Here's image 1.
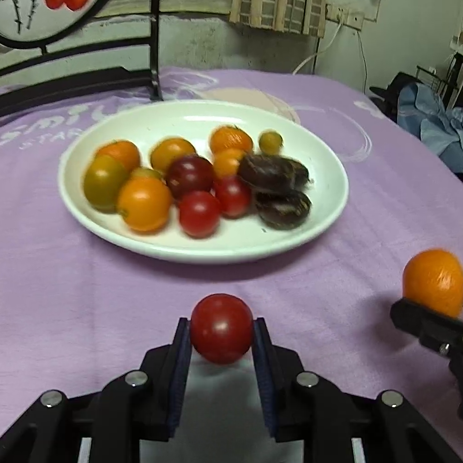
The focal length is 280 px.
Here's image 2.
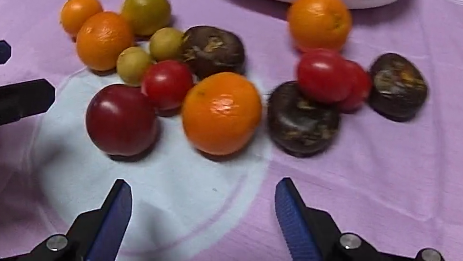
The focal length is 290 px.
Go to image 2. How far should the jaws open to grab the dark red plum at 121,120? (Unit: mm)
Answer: It's about 41mm across.
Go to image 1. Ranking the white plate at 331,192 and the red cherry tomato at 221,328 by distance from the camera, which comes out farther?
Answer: It would be the white plate.
